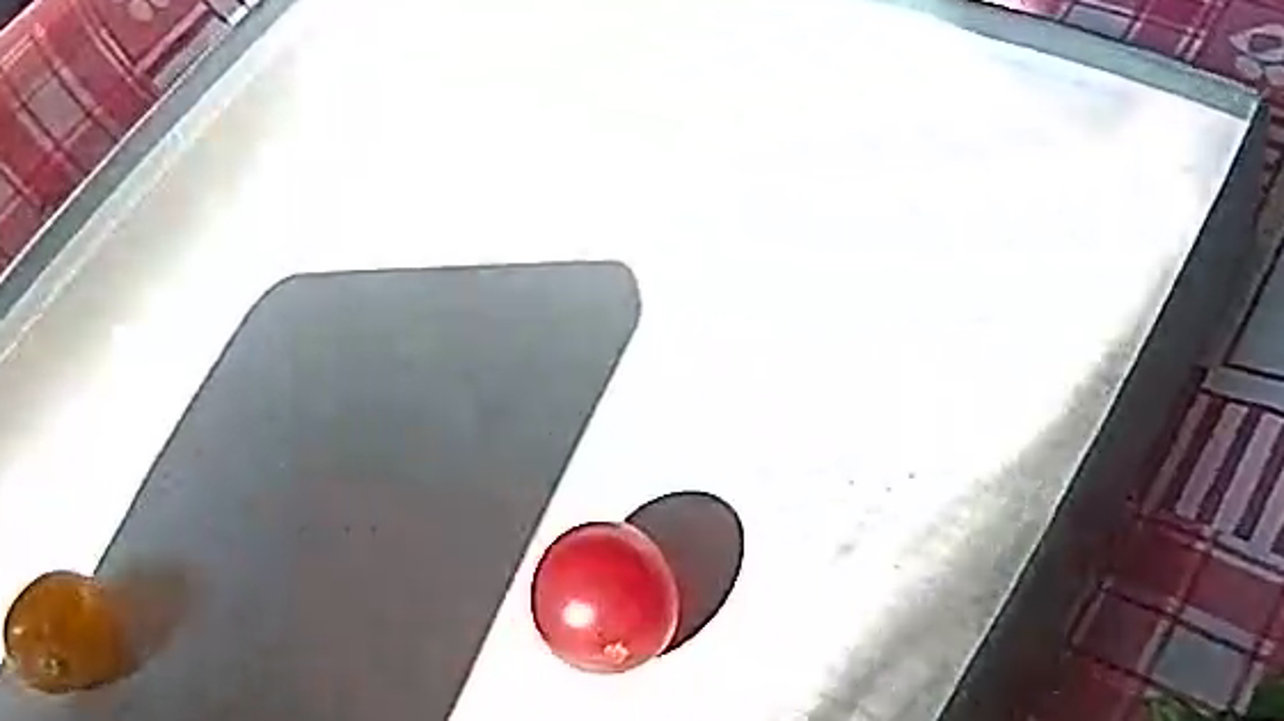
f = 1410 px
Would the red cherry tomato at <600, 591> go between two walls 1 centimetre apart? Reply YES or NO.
NO
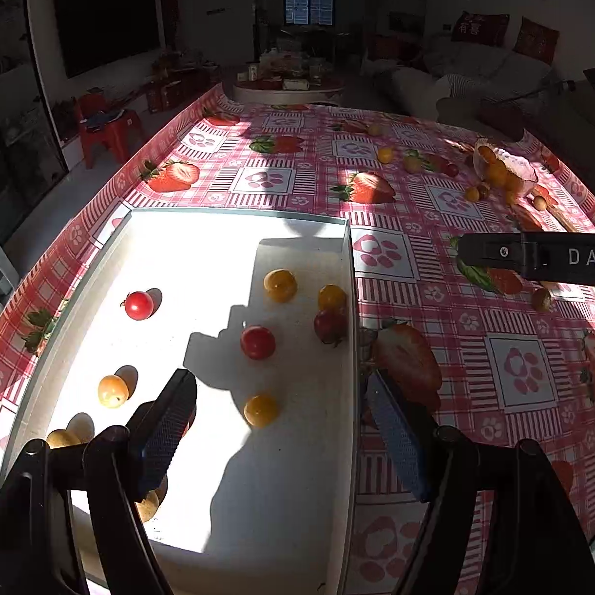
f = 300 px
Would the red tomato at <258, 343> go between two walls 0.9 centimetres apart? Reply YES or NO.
NO
